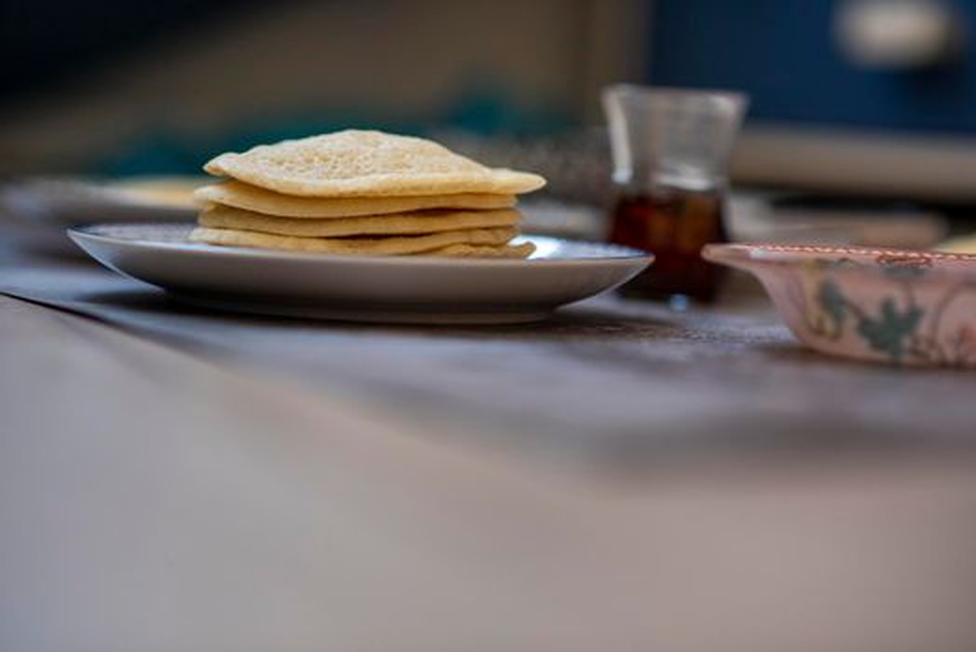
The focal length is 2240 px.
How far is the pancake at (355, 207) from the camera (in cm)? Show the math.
Edges: (195, 191), (513, 207)
Physical size ≈ 11.2 cm
Size in pixels = √((513 - 195)² + (207 - 191)²) = 318 px
Depth = focal length × physical size / size in pixels = 2240 × 11.2 / 318 = 78.9 cm
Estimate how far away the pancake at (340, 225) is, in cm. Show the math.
Edges: (198, 221), (515, 225)
Physical size ≈ 11.2 cm
Size in pixels = √((515 - 198)² + (225 - 221)²) = 317 px
Depth = focal length × physical size / size in pixels = 2240 × 11.2 / 317 = 79.1 cm
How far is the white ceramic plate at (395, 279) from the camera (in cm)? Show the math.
Edges: (72, 242), (648, 264)
Physical size ≈ 19.5 cm
Size in pixels = √((648 - 72)² + (264 - 242)²) = 576 px
Depth = focal length × physical size / size in pixels = 2240 × 19.5 / 576 = 75.8 cm
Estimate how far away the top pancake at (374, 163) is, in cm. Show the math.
Edges: (206, 171), (534, 173)
Physical size ≈ 11.6 cm
Size in pixels = √((534 - 206)² + (173 - 171)²) = 328 px
Depth = focal length × physical size / size in pixels = 2240 × 11.6 / 328 = 79.2 cm
